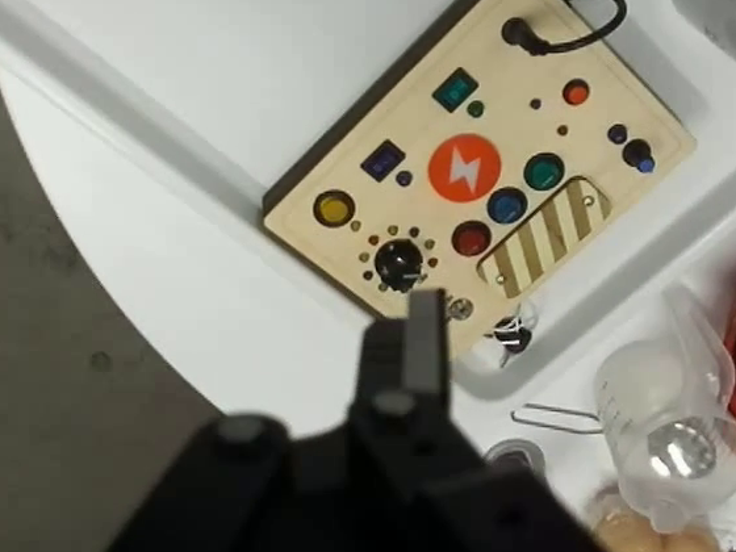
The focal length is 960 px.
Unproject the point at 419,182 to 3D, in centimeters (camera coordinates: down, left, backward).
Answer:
(-5.1, -2.9, -52.2)

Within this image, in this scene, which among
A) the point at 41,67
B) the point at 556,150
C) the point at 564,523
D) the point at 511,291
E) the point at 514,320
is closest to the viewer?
the point at 564,523

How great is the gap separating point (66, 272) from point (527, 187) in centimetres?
103.1

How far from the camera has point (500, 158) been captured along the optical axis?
0.518 metres

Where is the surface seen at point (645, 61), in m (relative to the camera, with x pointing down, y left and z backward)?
(-0.119, -0.154, -0.520)

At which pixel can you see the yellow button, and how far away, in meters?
[335, 210], 0.529 meters

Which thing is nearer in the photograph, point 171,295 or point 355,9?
point 355,9

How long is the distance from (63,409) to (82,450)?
8.7 centimetres

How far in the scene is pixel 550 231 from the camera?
21.24 inches

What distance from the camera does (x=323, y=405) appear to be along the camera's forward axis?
0.641 meters

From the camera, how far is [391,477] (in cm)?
11.1

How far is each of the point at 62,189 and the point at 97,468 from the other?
3.847ft

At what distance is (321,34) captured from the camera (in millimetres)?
502

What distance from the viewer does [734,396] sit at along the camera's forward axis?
1.946 feet

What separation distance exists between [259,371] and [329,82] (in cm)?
20.2

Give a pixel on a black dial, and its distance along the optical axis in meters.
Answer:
(398,266), 0.548 meters

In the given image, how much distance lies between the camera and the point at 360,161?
0.514m

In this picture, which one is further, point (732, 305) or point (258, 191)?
point (732, 305)

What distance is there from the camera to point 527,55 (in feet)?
1.606
